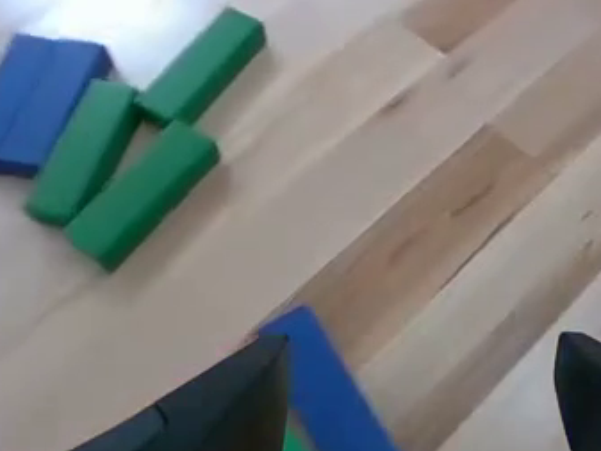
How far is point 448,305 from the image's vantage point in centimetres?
24.3

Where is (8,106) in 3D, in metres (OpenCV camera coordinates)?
(-0.141, -0.057, 0.305)

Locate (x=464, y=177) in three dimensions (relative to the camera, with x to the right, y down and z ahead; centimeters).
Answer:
(7.9, -2.3, 27.2)

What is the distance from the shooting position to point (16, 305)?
268mm

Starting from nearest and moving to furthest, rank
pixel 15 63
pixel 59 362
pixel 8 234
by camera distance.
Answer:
pixel 59 362, pixel 8 234, pixel 15 63

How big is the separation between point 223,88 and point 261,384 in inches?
9.73

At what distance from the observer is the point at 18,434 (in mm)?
241

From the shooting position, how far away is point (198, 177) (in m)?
0.286

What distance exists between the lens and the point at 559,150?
272mm

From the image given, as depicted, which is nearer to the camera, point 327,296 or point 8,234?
point 327,296

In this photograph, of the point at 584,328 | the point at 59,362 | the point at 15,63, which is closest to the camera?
the point at 584,328

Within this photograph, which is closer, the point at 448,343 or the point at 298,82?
the point at 448,343

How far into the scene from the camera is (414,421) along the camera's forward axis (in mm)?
222

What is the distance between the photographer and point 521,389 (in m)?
0.222

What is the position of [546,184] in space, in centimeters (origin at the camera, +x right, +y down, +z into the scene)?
(11.8, -2.0, 26.5)

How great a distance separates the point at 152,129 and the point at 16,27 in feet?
0.371

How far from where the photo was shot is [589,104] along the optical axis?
0.283 meters

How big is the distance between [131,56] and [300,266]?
15.9 cm

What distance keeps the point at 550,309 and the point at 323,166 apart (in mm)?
125

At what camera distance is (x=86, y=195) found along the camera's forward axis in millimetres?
277

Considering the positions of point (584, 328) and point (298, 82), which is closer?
point (584, 328)

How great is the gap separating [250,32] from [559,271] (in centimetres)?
19.6

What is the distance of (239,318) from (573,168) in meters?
0.172
